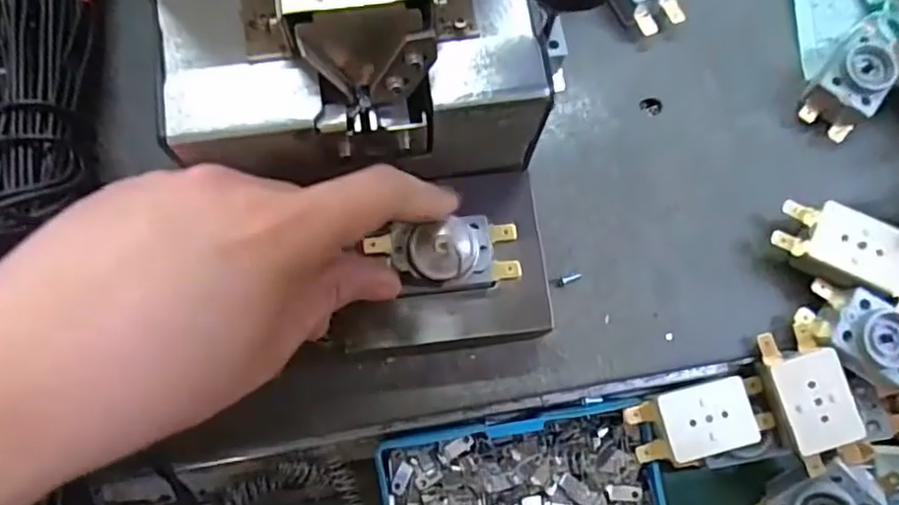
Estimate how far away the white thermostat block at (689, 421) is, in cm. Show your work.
Endpoints: (637, 458), (770, 413)
Real span ≈ 5.9 cm
Apparent span = √((770 − 637)² + (458 − 413)²) = 140 px
Focal length ≈ 640 px
Distance from the camera = focal length × real span / apparent span = 640 × 5.9 / 140 = 27.0 cm
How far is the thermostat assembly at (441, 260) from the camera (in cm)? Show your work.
Endpoints: (362, 251), (518, 235)
Real span ≈ 6.0 cm
Apparent span = √((518 − 362)² + (251 − 235)²) = 157 px
Distance from the camera = focal length × real span / apparent span = 640 × 6.0 / 157 = 24.5 cm
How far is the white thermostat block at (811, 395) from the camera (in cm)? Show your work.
Endpoints: (764, 332), (817, 475)
Real span ≈ 6.2 cm
Apparent span = √((817 − 764)² + (475 − 332)²) = 153 px
Distance from the camera = focal length × real span / apparent span = 640 × 6.2 / 153 = 25.9 cm
